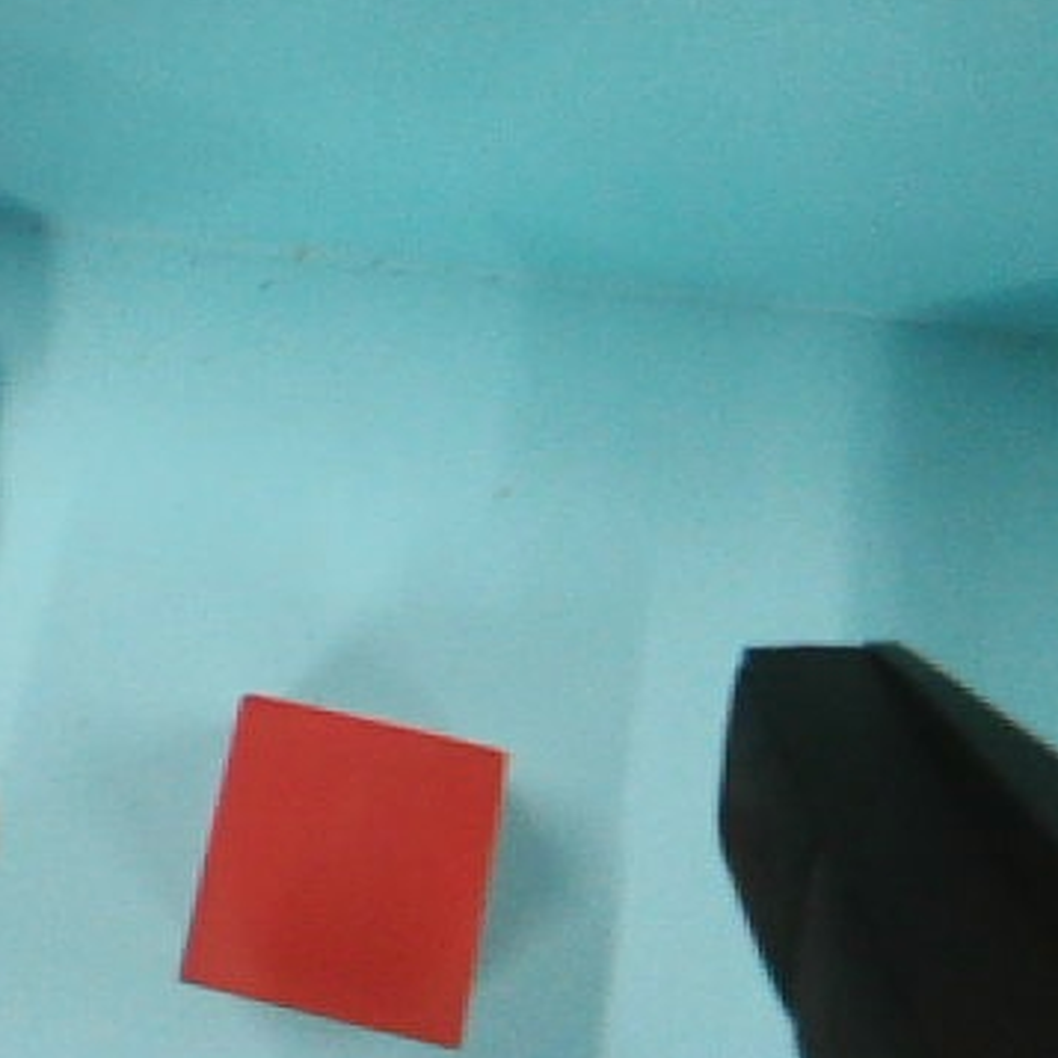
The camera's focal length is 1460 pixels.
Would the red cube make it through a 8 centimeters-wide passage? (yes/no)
yes
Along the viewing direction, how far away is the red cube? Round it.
Depth: 19 centimeters.
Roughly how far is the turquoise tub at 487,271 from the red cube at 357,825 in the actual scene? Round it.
Just about 10 centimeters.
